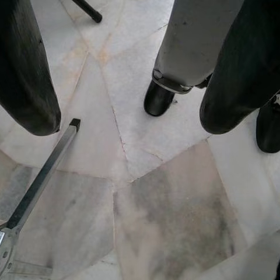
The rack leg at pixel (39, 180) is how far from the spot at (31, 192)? 0.04 metres.
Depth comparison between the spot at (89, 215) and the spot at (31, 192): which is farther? The spot at (89, 215).
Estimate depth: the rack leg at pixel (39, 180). 0.44 metres.
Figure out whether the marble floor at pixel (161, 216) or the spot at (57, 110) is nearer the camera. The spot at (57, 110).
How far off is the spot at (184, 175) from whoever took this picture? 0.62 metres.
